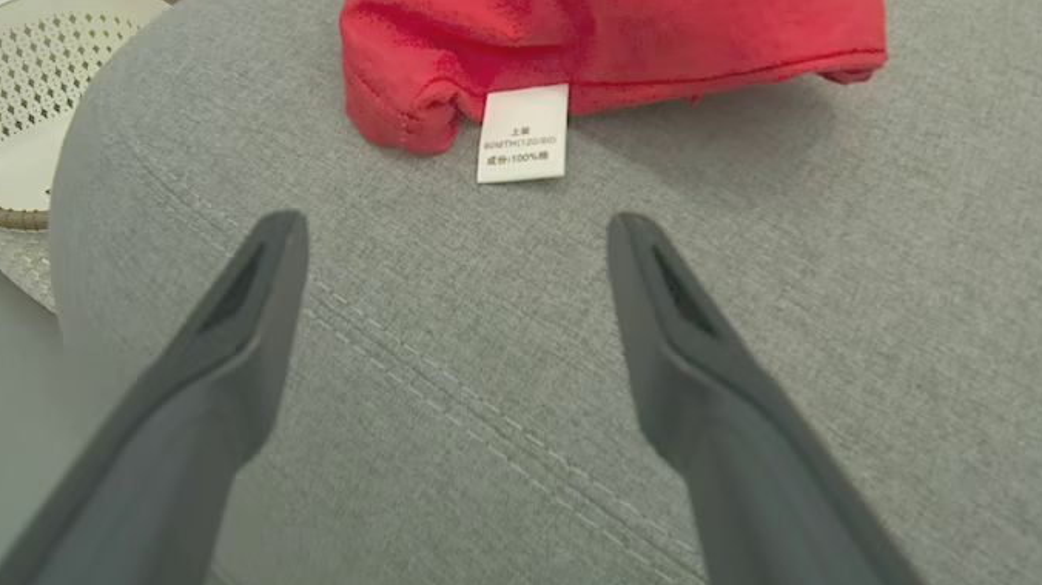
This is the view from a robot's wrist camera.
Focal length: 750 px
[request] Relative to the camera, what is the 3D location of the label? Give three values in inches along the axes x right, y down, z forward.
[reply] [1.1, -0.9, 8.6]
